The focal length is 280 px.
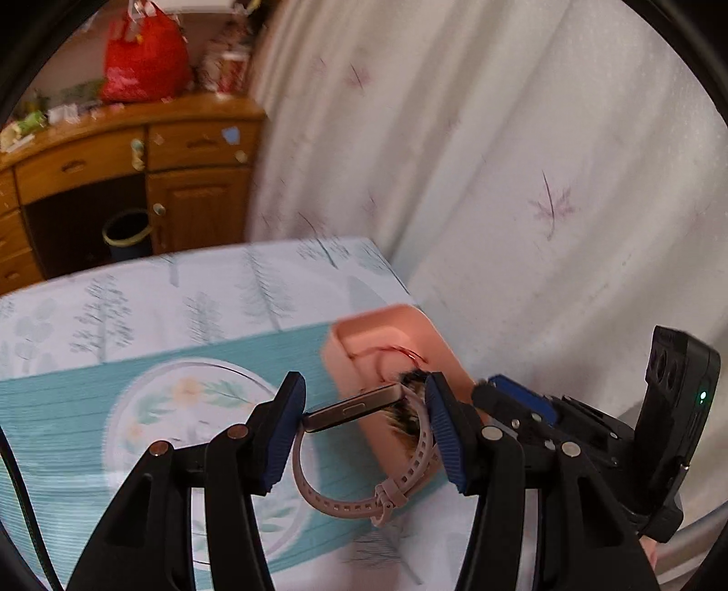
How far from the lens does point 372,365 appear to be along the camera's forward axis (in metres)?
0.315

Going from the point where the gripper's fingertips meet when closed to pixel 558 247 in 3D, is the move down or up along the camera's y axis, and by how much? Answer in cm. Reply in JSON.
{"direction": "up", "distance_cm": 9.6}

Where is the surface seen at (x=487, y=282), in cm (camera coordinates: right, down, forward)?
(15.0, -3.1, 31.4)

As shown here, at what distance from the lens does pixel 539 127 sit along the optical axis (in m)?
0.199

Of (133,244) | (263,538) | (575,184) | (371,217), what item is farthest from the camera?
(133,244)

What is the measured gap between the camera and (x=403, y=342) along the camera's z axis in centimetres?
35.3

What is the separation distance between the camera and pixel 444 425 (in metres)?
0.084

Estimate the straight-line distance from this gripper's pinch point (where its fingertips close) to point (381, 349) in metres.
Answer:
0.204

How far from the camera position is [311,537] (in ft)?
0.580

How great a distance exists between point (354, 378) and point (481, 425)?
18.2 cm

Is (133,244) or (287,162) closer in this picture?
(287,162)

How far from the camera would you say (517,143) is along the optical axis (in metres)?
0.226

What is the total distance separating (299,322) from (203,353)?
11.6 centimetres

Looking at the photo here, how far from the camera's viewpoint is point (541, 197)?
0.228 metres

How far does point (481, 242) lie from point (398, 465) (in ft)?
0.847

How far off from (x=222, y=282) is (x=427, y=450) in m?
0.299

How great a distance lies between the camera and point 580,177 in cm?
18.7

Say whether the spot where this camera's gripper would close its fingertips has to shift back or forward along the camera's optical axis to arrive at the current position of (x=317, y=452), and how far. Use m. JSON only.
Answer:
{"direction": "forward", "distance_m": 0.102}

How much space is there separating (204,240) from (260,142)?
39.4cm

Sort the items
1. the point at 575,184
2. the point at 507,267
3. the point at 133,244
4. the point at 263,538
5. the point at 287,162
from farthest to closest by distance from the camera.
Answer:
the point at 133,244, the point at 287,162, the point at 507,267, the point at 575,184, the point at 263,538

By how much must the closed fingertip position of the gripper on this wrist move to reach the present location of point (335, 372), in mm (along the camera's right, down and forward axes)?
(-28, 31, 151)

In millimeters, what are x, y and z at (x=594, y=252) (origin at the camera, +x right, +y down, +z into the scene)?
(243, -58, 213)

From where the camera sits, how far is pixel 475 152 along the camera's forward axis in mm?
342

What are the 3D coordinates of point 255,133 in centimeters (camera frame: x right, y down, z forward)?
(-31.6, -51.6, 66.4)

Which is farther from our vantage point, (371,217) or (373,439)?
(371,217)

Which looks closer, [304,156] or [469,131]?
[469,131]

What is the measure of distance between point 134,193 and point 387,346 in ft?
2.796
